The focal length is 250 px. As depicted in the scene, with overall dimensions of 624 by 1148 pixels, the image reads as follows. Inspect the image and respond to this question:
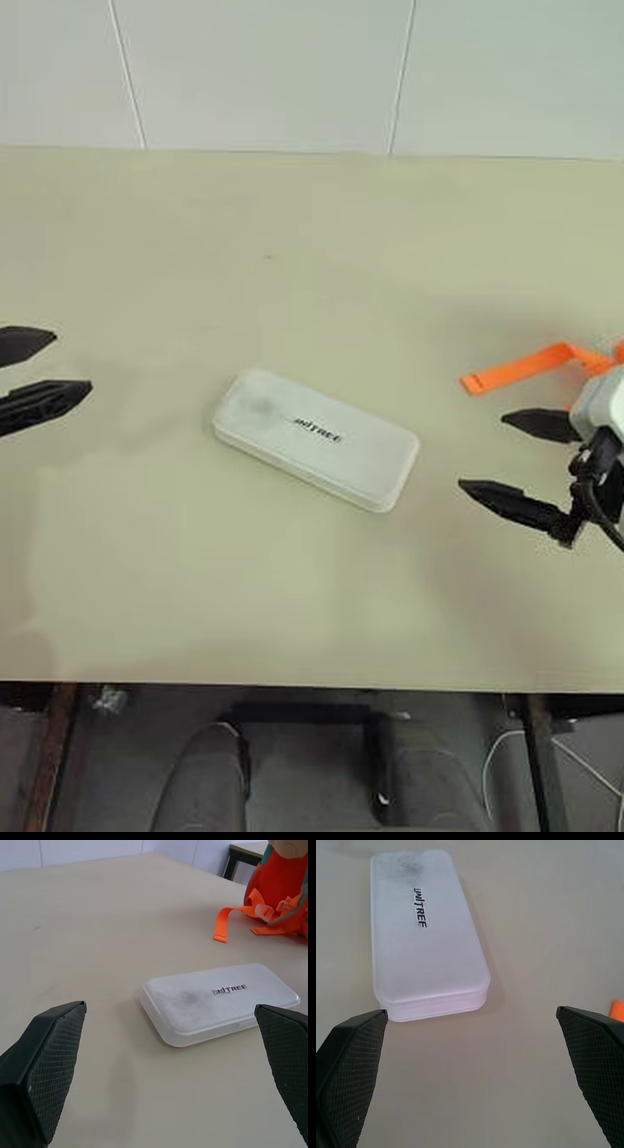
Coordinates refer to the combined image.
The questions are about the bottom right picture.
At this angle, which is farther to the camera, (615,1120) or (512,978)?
(512,978)

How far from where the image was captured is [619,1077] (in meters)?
0.067

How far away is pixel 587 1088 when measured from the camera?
81mm

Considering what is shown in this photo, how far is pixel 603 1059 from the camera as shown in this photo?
2.92 inches

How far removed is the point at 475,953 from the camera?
0.578 feet

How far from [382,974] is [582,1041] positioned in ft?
0.402

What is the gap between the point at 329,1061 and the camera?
59 millimetres

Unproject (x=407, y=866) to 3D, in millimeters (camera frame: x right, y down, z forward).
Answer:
(-54, -110, 214)

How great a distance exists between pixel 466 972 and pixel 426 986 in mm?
28

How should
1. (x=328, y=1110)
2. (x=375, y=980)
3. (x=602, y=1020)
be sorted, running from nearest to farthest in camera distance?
(x=328, y=1110), (x=602, y=1020), (x=375, y=980)

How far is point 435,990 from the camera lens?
15.9 cm

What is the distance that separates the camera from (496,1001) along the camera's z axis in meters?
0.193

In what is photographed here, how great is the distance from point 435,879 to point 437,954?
0.079m

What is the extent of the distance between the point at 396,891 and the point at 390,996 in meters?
0.095

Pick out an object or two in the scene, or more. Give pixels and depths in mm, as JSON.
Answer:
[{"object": "white box", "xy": [425, 936], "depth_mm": 179}]

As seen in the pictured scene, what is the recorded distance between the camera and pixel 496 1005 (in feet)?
0.629

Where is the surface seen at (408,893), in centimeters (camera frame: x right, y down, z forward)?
(-4.9, -8.1, 19.8)

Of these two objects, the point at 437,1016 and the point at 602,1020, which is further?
the point at 437,1016
